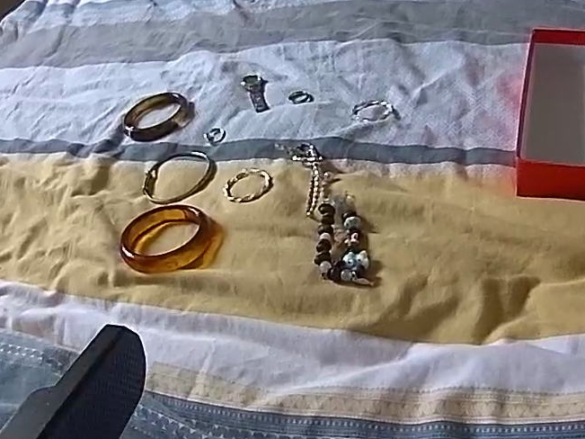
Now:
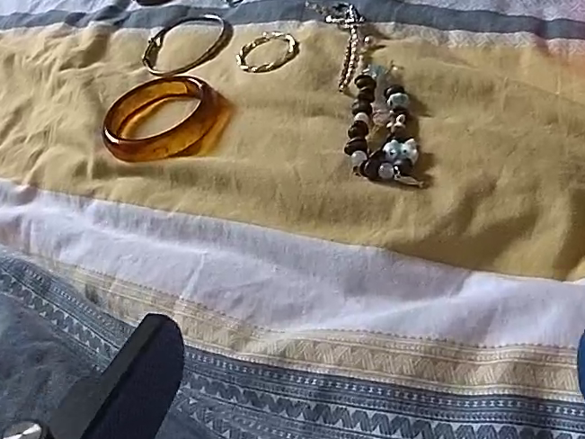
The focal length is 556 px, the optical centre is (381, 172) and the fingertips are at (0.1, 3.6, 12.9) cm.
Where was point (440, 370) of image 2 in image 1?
[393, 408]
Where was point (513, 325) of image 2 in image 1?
[442, 376]
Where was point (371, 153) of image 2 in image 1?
[334, 262]
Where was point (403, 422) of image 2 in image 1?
out of view
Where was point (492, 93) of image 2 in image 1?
[423, 212]
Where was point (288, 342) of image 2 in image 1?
[283, 397]
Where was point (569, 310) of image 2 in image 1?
[481, 363]
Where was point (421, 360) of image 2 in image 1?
[379, 403]
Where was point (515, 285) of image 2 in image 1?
[443, 350]
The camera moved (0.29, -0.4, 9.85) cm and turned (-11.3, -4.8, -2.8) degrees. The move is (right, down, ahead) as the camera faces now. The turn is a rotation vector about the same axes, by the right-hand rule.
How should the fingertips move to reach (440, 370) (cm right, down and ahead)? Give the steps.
In image 1: (393, 408)
Lens distortion: too large to triangulate
Estimated depth ≈ 19.8 cm
Right of the camera ≈ 2.2 cm
Down from the camera ≈ 7.4 cm
From the fingertips = (right, down, depth) - fingertips = (2.2, 7.4, 19.8) - (0.1, 3.6, 12.9) = (2.1, 3.8, 6.9) cm
Would closing now pinch that exact spot? no
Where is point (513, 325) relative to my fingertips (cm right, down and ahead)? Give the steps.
In image 1: (442, 376)
Lens distortion: too large to triangulate
Estimated depth ≈ 20.3 cm
Right of the camera ≈ 5.0 cm
Down from the camera ≈ 5.8 cm
From the fingertips = (right, down, depth) - fingertips = (5.0, 5.8, 20.3) - (0.1, 3.6, 12.9) = (4.9, 2.2, 7.4) cm
Would closing now pinch that exact spot? no
